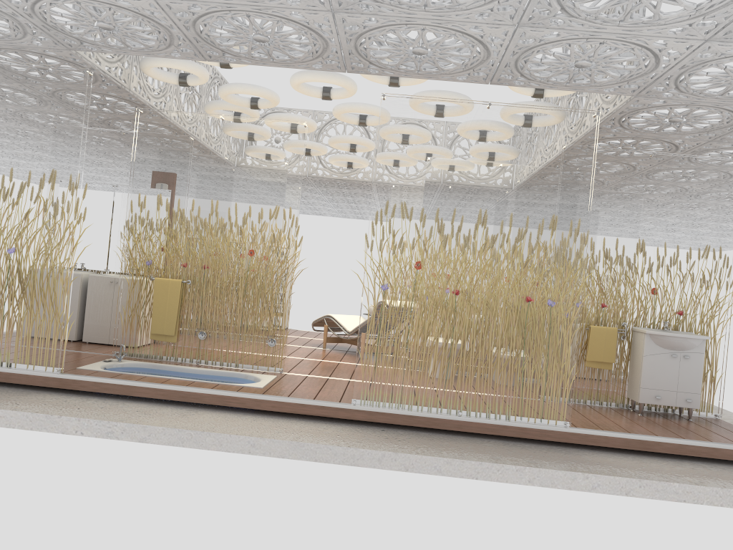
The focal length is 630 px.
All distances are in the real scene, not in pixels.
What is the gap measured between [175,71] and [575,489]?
6.64 meters

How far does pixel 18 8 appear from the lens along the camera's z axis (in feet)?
15.3

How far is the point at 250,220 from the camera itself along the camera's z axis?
21.6 feet

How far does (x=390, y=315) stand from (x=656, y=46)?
8.99 ft

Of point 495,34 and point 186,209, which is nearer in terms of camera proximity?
point 495,34

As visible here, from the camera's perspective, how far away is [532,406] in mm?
5195

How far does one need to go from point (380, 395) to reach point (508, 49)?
2.85 metres

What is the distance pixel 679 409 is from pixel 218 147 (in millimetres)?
5369

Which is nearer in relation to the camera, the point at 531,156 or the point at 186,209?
the point at 531,156

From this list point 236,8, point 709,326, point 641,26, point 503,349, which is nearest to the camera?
point 641,26

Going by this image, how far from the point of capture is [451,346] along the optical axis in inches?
206

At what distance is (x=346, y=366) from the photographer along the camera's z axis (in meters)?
7.53

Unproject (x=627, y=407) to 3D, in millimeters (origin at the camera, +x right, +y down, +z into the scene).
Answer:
(2624, 1336, 6385)

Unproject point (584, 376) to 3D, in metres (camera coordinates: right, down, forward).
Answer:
(2.20, 1.02, 6.41)

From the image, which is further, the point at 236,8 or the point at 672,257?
the point at 672,257

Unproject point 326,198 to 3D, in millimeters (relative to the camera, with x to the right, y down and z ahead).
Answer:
(-930, -1752, 14593)

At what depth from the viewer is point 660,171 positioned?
6.39 metres

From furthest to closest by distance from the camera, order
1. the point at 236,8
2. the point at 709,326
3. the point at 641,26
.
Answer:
the point at 709,326, the point at 236,8, the point at 641,26

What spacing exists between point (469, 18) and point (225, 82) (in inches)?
271

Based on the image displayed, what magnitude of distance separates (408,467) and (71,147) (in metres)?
3.83

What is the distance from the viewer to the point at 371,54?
16.2 feet

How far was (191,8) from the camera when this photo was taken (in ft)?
14.4

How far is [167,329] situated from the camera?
6.52 meters
